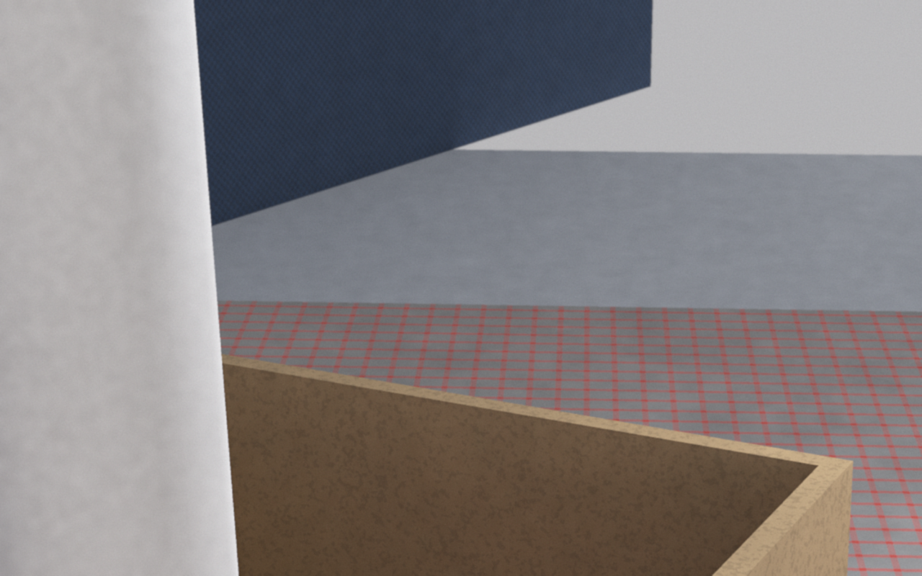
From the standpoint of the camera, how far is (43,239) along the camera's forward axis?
2.272ft

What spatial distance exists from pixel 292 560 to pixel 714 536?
241mm

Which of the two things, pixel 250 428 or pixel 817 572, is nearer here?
pixel 817 572

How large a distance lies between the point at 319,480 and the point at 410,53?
418.6 centimetres

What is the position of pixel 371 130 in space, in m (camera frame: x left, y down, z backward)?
(0.199, -0.349, -5.309)

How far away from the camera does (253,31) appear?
4.935 metres

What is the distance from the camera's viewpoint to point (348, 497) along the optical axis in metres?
1.229

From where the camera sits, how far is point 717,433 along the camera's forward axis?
1.622 metres

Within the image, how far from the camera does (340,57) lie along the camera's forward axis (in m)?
5.176

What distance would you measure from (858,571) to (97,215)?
0.811 meters

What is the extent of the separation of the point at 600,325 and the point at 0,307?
1168 mm

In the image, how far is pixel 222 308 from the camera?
188.7 centimetres

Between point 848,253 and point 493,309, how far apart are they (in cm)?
296.9

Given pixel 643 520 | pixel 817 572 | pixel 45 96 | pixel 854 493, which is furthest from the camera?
pixel 854 493

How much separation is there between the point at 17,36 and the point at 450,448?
550mm

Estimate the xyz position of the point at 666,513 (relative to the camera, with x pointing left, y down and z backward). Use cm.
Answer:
(-9.9, 10.8, -114.8)

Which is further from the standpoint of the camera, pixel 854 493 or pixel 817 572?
pixel 854 493

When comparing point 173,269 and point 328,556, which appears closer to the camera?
point 173,269

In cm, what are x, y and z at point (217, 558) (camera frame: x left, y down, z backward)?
(7.6, 8.4, -74.2)

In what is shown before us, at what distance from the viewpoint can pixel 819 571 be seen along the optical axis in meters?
1.084

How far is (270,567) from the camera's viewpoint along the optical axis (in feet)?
4.147

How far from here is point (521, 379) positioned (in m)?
1.728

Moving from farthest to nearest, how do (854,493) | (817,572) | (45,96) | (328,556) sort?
(854,493) → (328,556) → (817,572) → (45,96)
